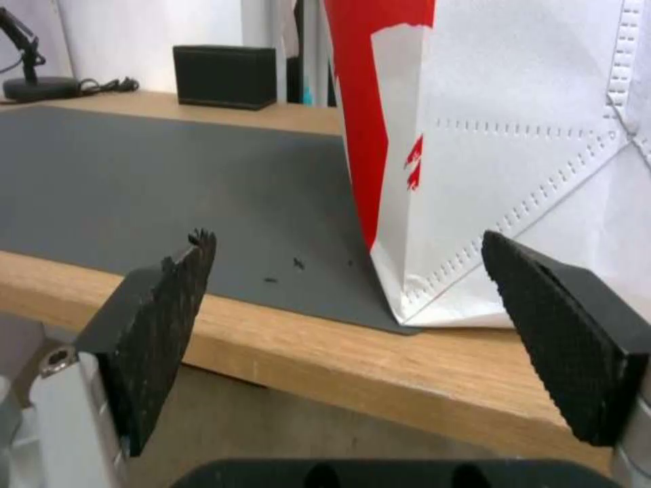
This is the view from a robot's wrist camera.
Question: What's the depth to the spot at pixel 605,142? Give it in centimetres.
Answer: Roughly 18.3 centimetres.

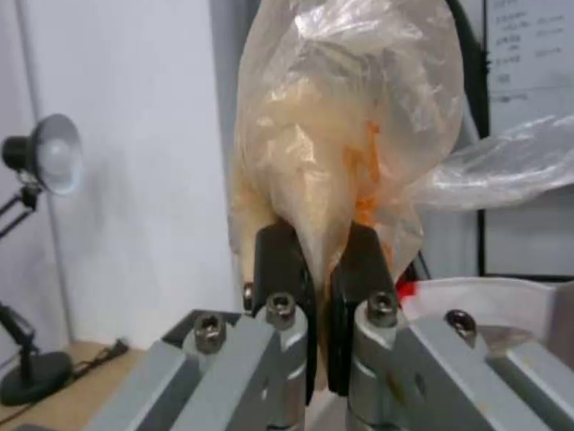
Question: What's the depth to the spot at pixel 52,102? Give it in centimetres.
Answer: Roughly 87.3 centimetres.

